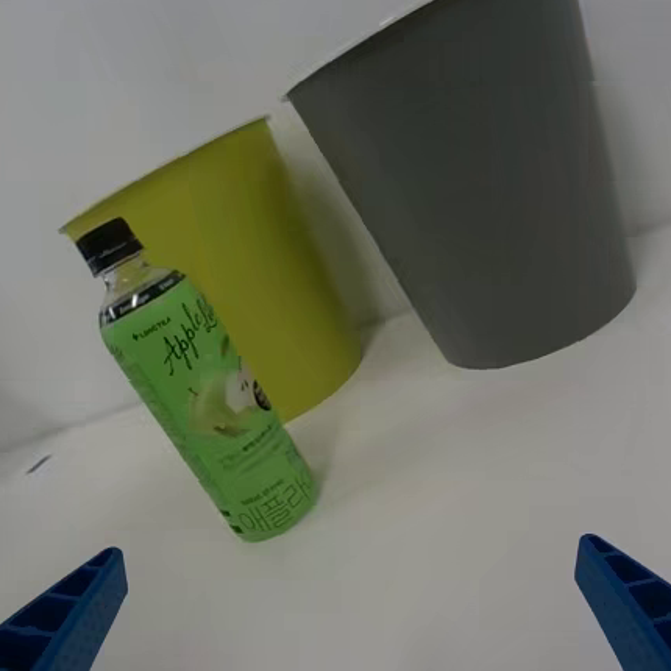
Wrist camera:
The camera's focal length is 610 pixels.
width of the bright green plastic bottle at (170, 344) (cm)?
about 5.9 centimetres
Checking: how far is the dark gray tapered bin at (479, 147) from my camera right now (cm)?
about 36.0 centimetres
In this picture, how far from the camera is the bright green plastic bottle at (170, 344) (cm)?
about 33.3 centimetres
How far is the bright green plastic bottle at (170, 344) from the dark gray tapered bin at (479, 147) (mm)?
about 212 millimetres
